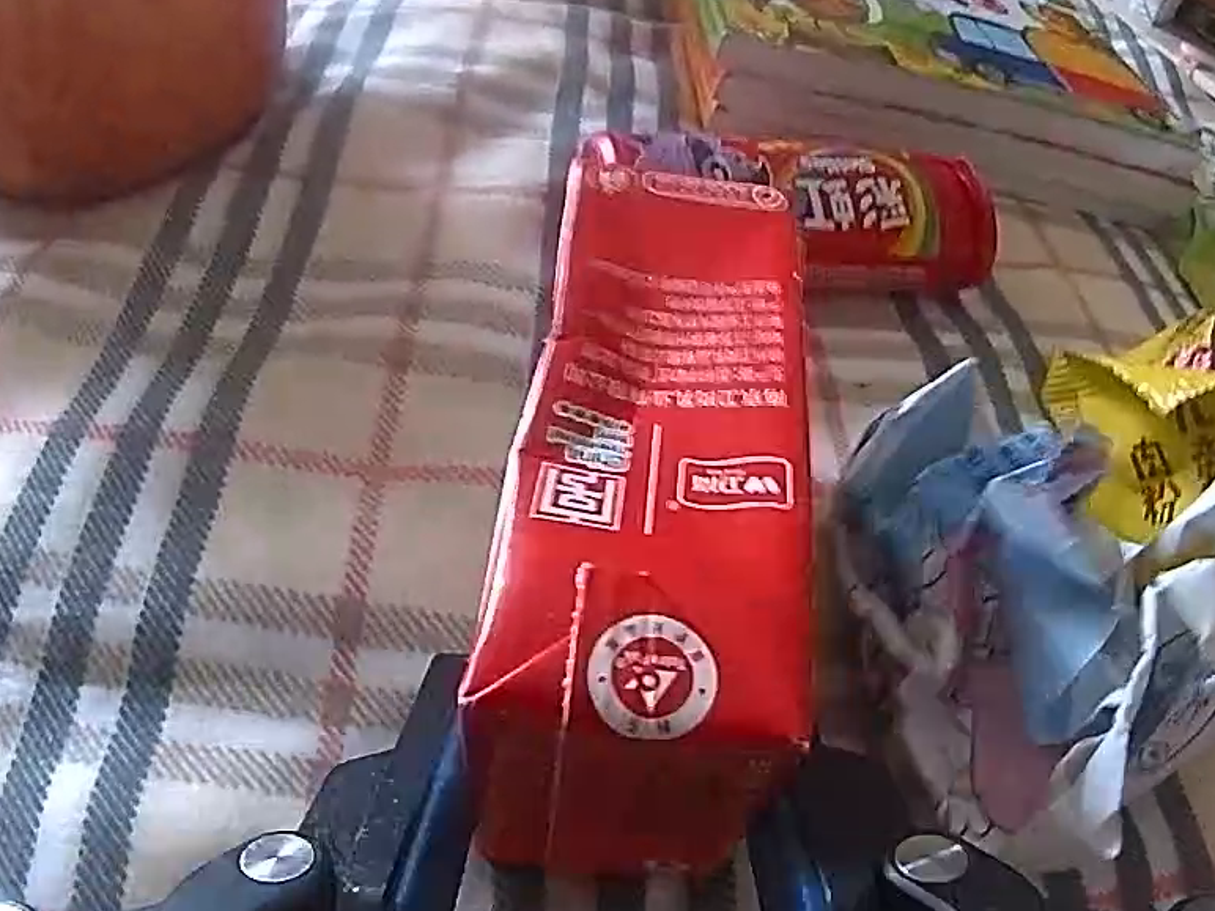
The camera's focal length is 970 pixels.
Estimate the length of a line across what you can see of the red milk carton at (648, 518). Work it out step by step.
Physical span ≈ 3.1 cm
Edge pixels: (504, 489), (811, 551)
Apparent span = √((811 − 504)² + (551 − 489)²) = 313 px
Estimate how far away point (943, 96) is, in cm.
23.1
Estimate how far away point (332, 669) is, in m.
0.127
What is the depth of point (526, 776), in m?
0.092
